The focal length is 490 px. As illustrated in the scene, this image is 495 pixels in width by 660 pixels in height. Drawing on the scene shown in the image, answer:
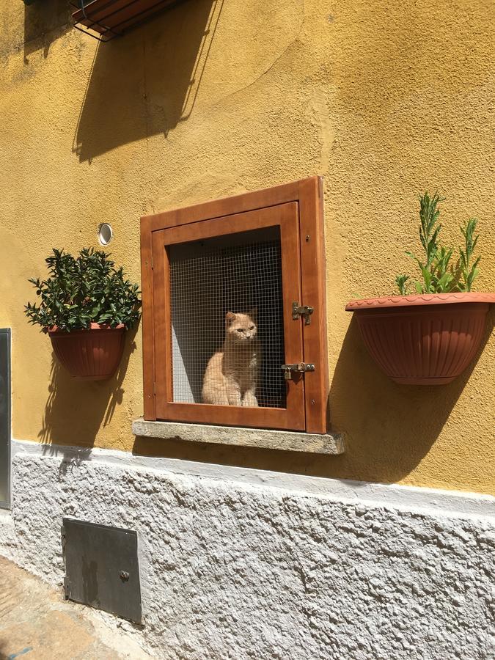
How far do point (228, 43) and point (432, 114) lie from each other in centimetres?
130

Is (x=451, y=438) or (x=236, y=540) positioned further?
(x=236, y=540)

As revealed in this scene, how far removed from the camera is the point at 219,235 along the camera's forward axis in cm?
274

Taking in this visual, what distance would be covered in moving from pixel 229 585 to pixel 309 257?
180 centimetres

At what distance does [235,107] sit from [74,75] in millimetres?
1517

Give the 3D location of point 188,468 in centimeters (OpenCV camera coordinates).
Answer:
(-35, 81, 288)

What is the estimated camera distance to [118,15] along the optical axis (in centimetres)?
308

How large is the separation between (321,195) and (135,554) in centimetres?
239

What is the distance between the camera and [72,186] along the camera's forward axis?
354 cm

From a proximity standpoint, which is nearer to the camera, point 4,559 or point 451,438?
point 451,438

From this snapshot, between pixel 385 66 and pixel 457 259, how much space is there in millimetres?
995

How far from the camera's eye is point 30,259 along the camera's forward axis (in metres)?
3.78

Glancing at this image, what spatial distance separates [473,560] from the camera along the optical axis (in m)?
2.01

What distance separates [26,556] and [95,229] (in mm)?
2472

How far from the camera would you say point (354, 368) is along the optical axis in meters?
2.36

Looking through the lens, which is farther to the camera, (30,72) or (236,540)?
(30,72)

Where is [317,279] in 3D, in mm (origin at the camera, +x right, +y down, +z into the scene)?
(338, -247, 2387)

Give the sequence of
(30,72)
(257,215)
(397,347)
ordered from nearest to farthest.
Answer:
1. (397,347)
2. (257,215)
3. (30,72)

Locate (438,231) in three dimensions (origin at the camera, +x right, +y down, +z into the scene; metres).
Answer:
(0.80, -0.42, 2.08)

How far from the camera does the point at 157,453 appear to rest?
3.03 m

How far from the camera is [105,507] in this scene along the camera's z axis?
3.21 meters

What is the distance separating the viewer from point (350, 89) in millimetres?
2402

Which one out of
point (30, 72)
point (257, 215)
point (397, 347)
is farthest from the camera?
point (30, 72)
